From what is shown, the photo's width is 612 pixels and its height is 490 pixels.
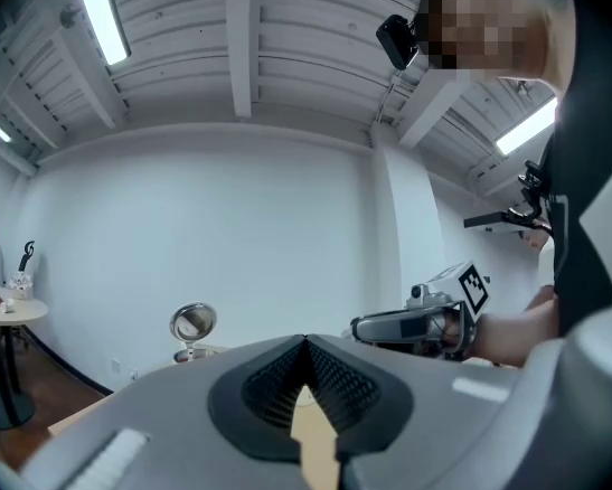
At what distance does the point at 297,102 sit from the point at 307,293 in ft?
5.926

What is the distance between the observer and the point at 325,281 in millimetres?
1215

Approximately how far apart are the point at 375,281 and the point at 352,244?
1.146ft

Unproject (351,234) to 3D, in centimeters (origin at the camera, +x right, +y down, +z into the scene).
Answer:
(37.1, -8.6, 134.3)

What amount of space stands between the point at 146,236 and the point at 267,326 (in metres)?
1.161

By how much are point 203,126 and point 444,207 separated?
2721 millimetres

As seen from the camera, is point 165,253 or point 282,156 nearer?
point 165,253

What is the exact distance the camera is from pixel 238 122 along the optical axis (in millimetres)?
1273

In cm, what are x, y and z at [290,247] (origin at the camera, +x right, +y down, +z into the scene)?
(-11.3, 2.0, 121.4)

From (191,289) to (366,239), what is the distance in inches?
54.32

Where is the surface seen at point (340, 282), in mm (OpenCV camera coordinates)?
(261, 280, 1237)

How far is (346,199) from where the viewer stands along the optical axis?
140.4 centimetres

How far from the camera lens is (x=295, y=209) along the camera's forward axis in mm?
1287

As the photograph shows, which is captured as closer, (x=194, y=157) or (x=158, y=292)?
(x=158, y=292)

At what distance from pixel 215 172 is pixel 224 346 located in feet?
4.363

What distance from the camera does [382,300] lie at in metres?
1.217

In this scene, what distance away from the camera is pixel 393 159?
1.357 meters

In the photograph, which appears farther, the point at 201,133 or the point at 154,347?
the point at 201,133

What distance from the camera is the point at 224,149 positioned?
4.212 ft

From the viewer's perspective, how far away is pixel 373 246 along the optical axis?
1.360 meters

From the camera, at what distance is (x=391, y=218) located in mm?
1236
